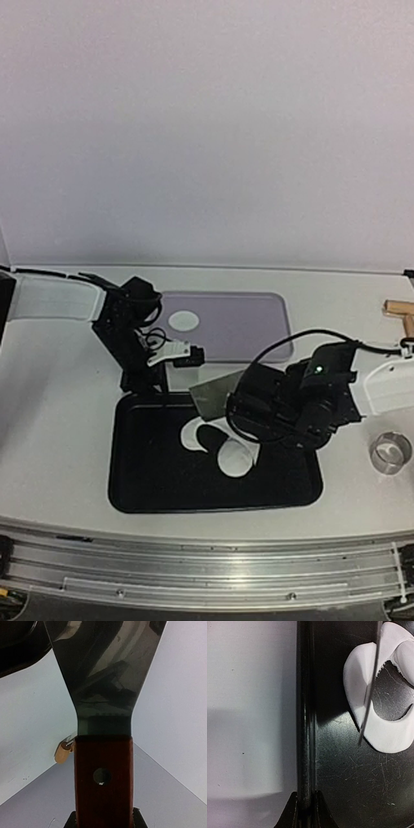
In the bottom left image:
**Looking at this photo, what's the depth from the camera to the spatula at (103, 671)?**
about 0.060 m

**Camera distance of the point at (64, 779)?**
about 0.512 m

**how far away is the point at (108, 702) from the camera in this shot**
about 0.069 m

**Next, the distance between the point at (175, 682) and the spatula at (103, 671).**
about 0.528 m

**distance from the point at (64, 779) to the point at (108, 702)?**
about 0.491 m

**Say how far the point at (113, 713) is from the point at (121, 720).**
about 0.005 m

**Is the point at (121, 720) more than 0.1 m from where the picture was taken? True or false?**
false

